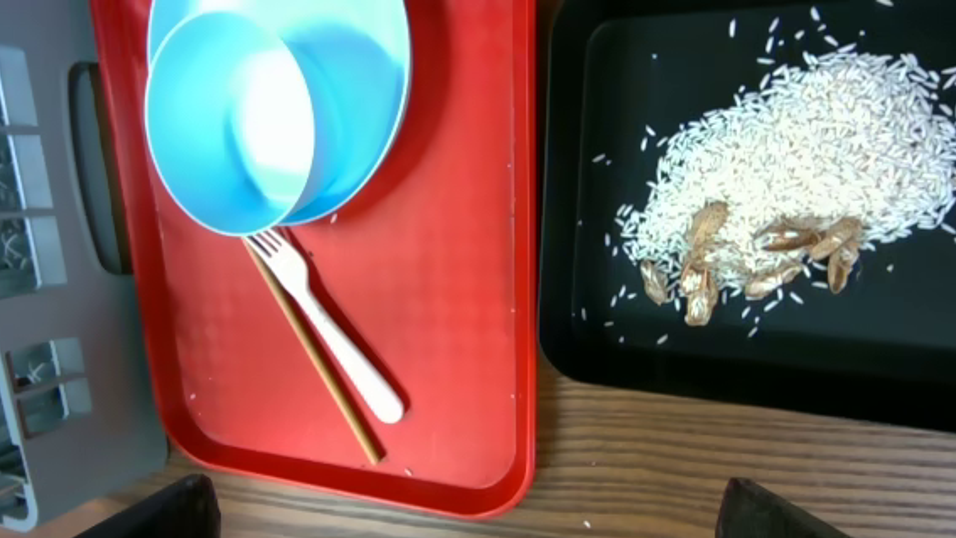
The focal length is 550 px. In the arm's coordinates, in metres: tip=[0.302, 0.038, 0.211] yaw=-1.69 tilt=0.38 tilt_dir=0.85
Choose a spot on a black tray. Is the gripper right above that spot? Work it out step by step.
Black tray: pixel (889, 353)
Going straight down, the gripper lands at: (597, 285)
Error right in the picture: about 0.138 m
Error up in the picture: about -0.023 m
Picture right, in the arm's axes = (cos(yaw), sin(yaw)) = (cos(-1.69), sin(-1.69)) = (-0.119, -0.993)
Picture up, in the arm's axes = (-sin(yaw), cos(yaw)) = (0.993, -0.119)
Move = error right * picture right + error up * picture up = 0.138 * (-0.119, -0.993) + (-0.023) * (0.993, -0.119) = (-0.039, -0.134) m
Target = tip + move = (0.302, 0.038) + (-0.039, -0.134) = (0.263, -0.096) m
Length of the move = sqrt((-0.039)^2 + (-0.134)^2) = 0.140 m
Lined up (within 0.02 m)? 0.140 >= 0.02, so no
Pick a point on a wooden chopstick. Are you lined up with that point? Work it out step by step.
Wooden chopstick: pixel (306, 336)
Going straight down, the gripper lands at: (597, 285)
Error right in the picture: about -0.191 m
Error up in the picture: about -0.048 m
Picture right, in the arm's axes = (cos(yaw), sin(yaw)) = (cos(-1.69), sin(-1.69)) = (-0.119, -0.993)
Picture up, in the arm's axes = (-sin(yaw), cos(yaw)) = (0.993, -0.119)
Move = error right * picture right + error up * picture up = -0.191 * (-0.119, -0.993) + (-0.048) * (0.993, -0.119) = (-0.025, 0.195) m
Target = tip + move = (0.302, 0.038) + (-0.025, 0.195) = (0.277, 0.233) m
Length of the move = sqrt((-0.025)^2 + 0.195^2) = 0.197 m
Lined up (within 0.02 m)? 0.197 >= 0.02, so no
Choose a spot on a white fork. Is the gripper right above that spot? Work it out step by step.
White fork: pixel (279, 253)
Going straight down, the gripper lands at: (597, 285)
Error right in the picture: about -0.205 m
Error up in the picture: about 0.008 m
Picture right, in the arm's axes = (cos(yaw), sin(yaw)) = (cos(-1.69), sin(-1.69)) = (-0.119, -0.993)
Picture up, in the arm's axes = (-sin(yaw), cos(yaw)) = (0.993, -0.119)
Move = error right * picture right + error up * picture up = -0.205 * (-0.119, -0.993) + 0.008 * (0.993, -0.119) = (0.032, 0.203) m
Target = tip + move = (0.302, 0.038) + (0.032, 0.203) = (0.334, 0.241) m
Length of the move = sqrt(0.032^2 + 0.203^2) = 0.206 m
Lined up (within 0.02 m)? 0.206 >= 0.02, so no
